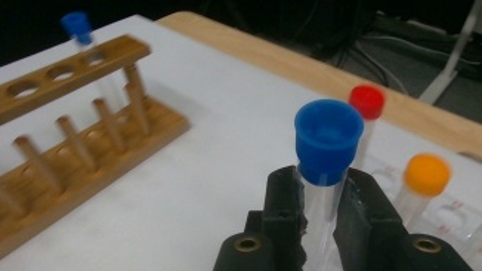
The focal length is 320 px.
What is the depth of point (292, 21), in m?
1.464
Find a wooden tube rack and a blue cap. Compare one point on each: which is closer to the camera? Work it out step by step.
Wooden tube rack: at (22, 199), depth ≈ 26.1 cm
Blue cap: at (328, 122), depth ≈ 6.6 cm
Comparison: 6.6 < 26.1
Closer: blue cap
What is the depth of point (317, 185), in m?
0.074
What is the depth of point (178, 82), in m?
0.406
